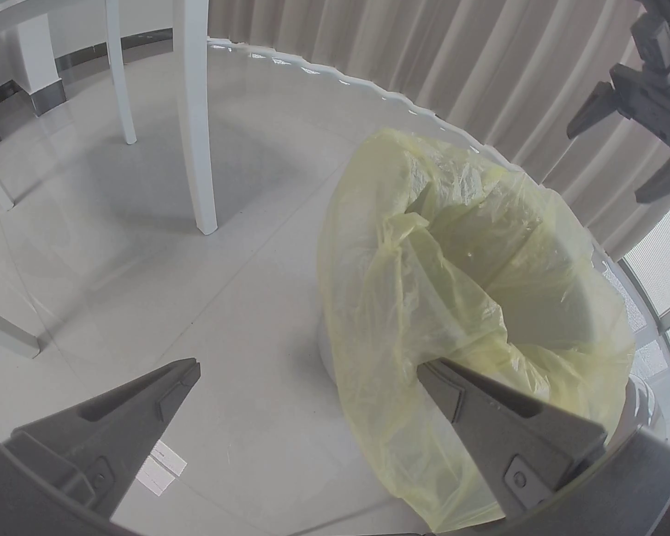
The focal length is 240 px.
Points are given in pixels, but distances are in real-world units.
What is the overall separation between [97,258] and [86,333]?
4.78 inches

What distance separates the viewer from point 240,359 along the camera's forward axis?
0.915 feet

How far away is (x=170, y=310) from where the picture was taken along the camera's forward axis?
0.274 metres

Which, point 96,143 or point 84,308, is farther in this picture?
point 96,143

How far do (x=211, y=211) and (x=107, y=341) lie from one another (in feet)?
0.781

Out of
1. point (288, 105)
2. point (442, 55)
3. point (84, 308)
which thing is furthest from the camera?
point (442, 55)

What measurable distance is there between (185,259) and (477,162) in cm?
39.7

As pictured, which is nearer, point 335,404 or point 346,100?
point 335,404

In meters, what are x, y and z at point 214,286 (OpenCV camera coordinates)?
(-0.171, 0.029, 0.313)

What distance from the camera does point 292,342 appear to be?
0.314 m

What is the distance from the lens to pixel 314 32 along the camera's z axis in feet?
2.986

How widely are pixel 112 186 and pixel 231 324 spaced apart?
1.218 ft

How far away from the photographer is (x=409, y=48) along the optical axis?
33.59 inches

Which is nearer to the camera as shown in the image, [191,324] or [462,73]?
[191,324]

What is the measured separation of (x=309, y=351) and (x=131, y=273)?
0.283 meters

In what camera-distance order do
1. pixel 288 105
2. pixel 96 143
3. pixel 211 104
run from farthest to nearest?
pixel 288 105 > pixel 211 104 > pixel 96 143

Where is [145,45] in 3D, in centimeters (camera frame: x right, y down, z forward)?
(-121.0, -145.8, 83.9)

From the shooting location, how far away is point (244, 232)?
1.230 feet

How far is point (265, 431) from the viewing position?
0.246 metres

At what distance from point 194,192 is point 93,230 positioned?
0.213 meters

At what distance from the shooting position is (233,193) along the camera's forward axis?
410mm

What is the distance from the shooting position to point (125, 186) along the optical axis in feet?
1.092

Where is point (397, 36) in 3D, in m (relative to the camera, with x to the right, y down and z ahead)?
(0.354, -1.103, 0.836)
